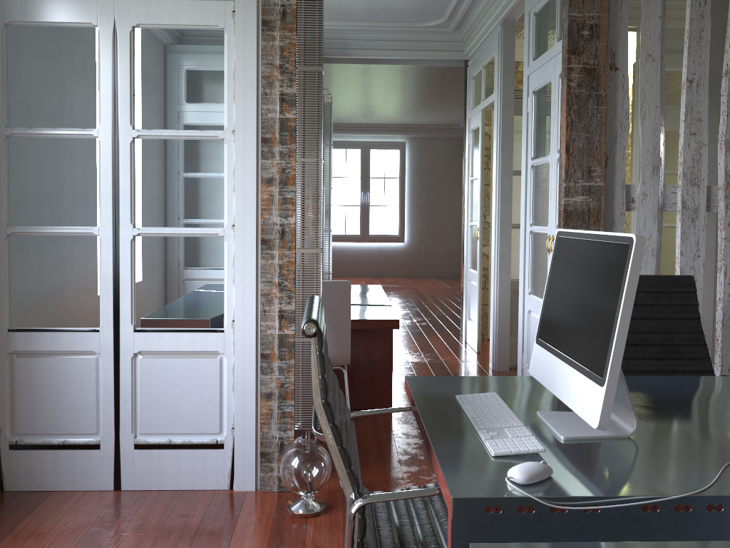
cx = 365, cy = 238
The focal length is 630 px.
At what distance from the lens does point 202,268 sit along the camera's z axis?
2.83 metres

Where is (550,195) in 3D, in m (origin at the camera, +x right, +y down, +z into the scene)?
(1.10, -0.25, 3.75)

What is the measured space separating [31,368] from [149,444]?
0.62m

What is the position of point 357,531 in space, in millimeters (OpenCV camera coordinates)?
(-16, 627, 1351)

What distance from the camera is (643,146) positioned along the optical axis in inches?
110

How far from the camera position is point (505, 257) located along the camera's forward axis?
504 cm

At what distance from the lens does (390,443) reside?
3453mm

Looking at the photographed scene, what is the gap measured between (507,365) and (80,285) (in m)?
3.41

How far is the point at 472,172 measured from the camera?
6.07m

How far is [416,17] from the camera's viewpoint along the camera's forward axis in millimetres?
5613

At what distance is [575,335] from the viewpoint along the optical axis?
1513 mm

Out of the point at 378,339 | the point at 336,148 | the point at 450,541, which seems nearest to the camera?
the point at 450,541

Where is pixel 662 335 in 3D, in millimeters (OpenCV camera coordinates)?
(1153, 376, 2446)

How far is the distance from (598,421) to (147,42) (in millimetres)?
2401

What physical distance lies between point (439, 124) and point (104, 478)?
34.0 ft

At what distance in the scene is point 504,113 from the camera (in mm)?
4996

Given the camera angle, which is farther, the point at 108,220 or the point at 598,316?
the point at 108,220

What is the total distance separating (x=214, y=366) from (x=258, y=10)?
1.59 m

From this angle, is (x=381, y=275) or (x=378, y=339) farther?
(x=381, y=275)

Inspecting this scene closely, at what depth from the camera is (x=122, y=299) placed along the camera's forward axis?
2.80 m

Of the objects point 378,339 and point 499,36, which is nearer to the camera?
point 378,339

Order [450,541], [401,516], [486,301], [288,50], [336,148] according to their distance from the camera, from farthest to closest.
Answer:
[336,148], [486,301], [288,50], [401,516], [450,541]

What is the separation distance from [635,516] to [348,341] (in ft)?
7.09
